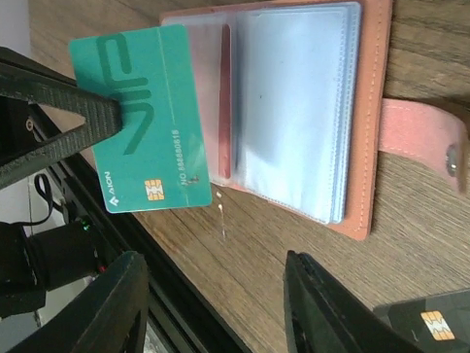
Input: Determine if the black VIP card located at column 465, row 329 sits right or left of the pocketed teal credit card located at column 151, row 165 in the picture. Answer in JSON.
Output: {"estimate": "right"}
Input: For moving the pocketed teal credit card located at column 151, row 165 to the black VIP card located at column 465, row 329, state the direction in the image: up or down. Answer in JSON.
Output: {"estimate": "down"}
